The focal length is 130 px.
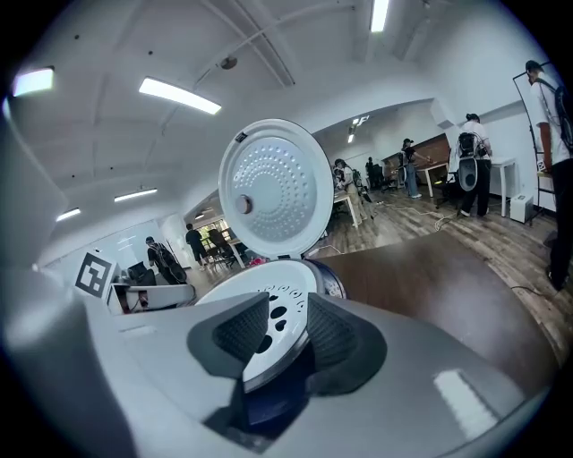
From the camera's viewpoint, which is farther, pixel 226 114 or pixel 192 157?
pixel 192 157

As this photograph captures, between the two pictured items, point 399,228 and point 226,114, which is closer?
point 399,228

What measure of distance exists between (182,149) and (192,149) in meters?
0.329

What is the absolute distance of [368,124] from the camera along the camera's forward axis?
3.827 meters

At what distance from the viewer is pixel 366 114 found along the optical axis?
2021 mm

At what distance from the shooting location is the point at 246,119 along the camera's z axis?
108.65 inches

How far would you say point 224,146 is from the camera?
3199mm

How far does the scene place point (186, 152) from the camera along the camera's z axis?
3.099 meters

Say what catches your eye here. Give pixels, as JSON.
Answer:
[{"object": "tray", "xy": [269, 290]}]

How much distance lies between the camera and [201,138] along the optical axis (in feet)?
9.563

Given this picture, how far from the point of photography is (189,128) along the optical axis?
2.346m

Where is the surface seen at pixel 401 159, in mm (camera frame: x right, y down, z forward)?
(3132, -1918, 2898)

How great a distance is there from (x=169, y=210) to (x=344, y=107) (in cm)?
617.2

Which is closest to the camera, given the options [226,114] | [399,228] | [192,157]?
[399,228]

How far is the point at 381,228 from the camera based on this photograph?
2.163 metres

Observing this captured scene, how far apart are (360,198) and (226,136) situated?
3.864 m

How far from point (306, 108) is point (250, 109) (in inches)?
56.26

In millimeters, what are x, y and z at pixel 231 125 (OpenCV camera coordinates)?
(-1540, -2715, 2909)
